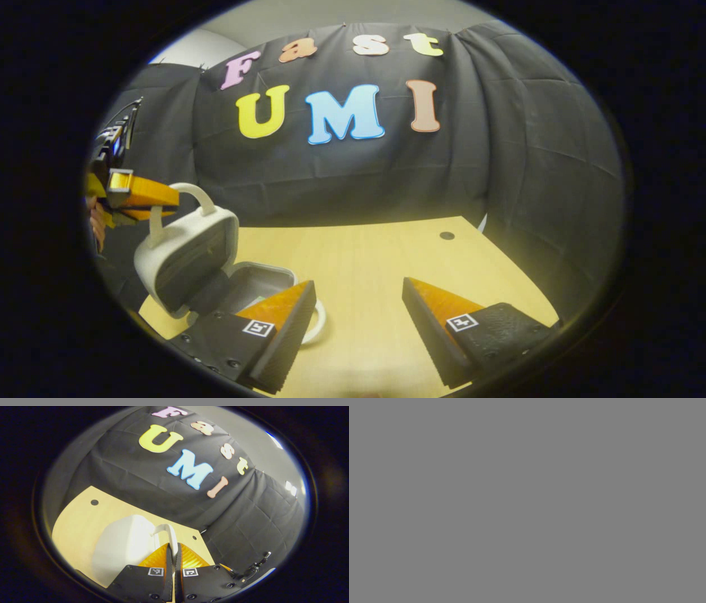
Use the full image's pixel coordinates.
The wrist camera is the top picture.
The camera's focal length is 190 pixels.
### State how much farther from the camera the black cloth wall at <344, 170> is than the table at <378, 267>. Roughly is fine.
34 cm

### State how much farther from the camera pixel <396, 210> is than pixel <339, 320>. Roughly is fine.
53 cm

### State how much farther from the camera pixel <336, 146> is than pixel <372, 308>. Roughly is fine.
44 cm

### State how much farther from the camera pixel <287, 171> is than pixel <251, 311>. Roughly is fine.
72 cm

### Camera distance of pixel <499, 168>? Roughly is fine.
61 cm

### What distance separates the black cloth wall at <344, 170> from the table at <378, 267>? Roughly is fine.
50 cm

